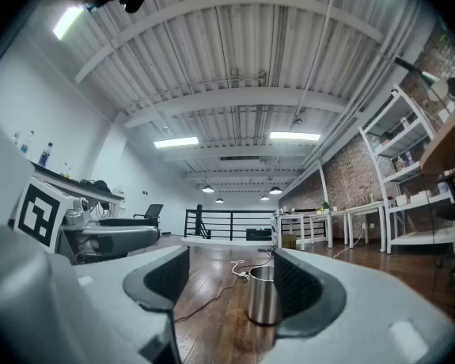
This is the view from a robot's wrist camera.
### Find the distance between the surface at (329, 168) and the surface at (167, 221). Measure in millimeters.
Somewhere around 5832 mm.

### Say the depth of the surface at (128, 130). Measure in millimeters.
2403 mm or so.

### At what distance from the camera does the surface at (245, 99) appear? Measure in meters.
Its depth is about 1.863 m.

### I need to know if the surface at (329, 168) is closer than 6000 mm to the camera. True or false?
True

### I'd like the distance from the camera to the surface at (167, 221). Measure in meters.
Roughly 4.192 m.

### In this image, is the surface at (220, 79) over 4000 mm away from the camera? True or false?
False

